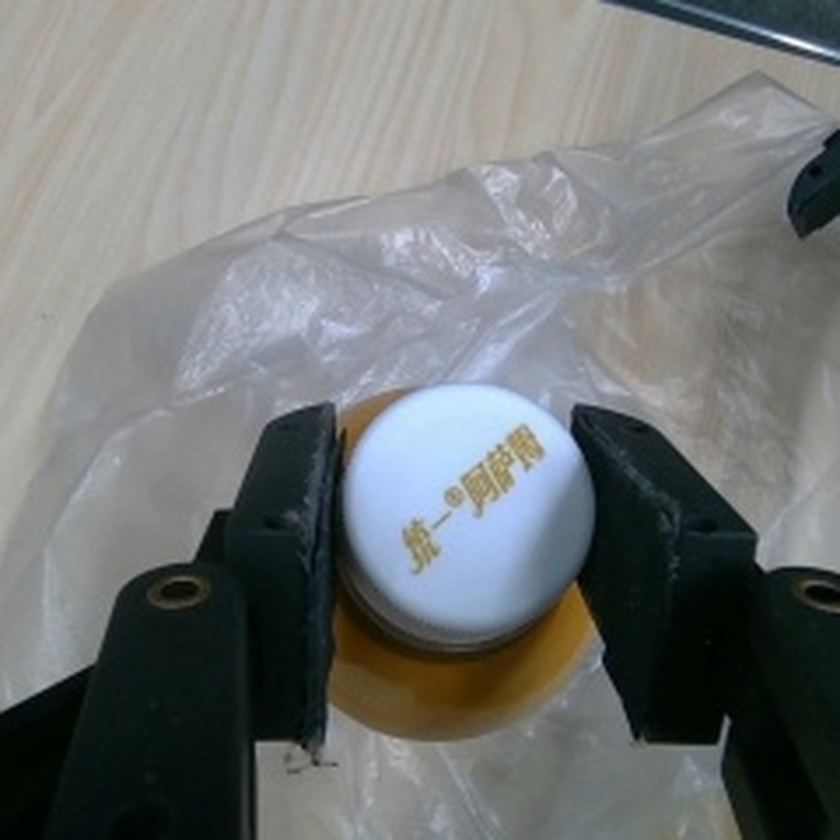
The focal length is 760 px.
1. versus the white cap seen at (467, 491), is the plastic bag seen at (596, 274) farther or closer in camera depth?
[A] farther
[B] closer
A
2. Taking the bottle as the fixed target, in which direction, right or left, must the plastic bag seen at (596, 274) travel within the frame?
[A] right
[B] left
B
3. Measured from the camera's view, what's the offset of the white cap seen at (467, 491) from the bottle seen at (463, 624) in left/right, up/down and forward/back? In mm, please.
1 mm right / 15 mm up / 4 mm forward
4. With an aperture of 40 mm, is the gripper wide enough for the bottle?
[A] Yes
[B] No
A
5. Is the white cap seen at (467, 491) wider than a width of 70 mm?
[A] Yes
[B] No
B
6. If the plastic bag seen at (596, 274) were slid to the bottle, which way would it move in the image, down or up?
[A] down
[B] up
A
